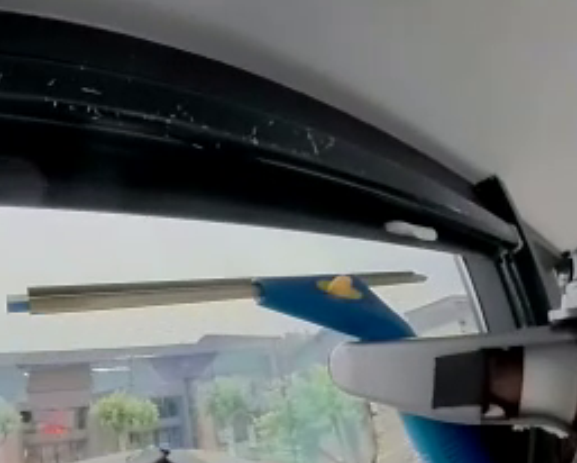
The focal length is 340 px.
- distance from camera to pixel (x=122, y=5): 0.212 m
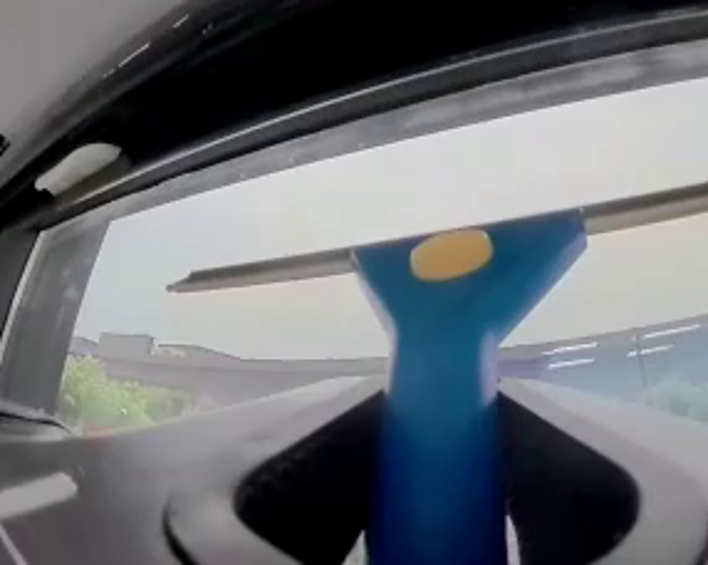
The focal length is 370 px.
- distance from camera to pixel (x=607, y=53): 0.136 m
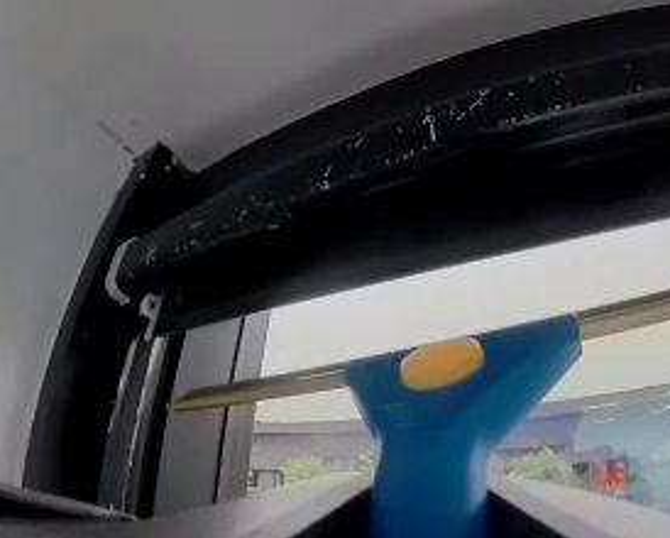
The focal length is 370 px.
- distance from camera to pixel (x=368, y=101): 0.256 m
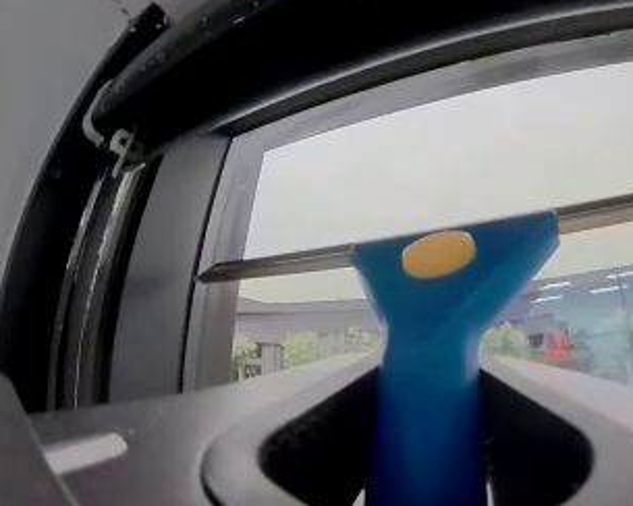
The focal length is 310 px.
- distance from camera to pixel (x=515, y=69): 0.144 m
